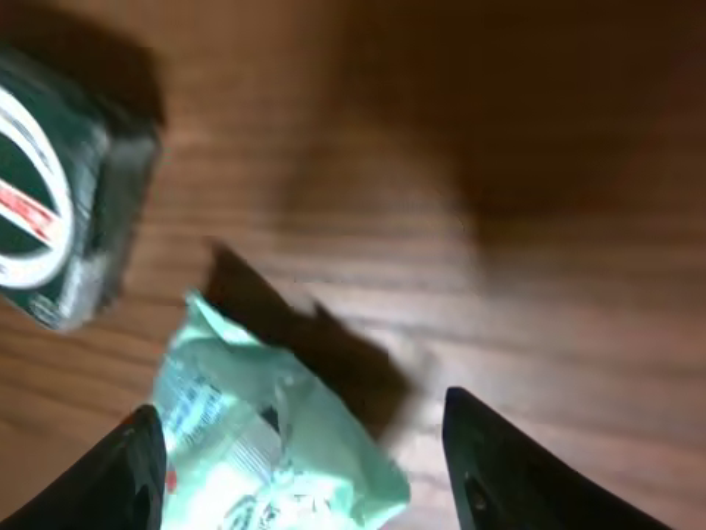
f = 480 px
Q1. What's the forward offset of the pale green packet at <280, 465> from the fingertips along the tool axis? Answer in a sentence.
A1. The gripper's remaining advance to be level with the pale green packet at <280, 465> is 0.009 meters.

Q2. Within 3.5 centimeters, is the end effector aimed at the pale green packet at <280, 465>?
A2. yes

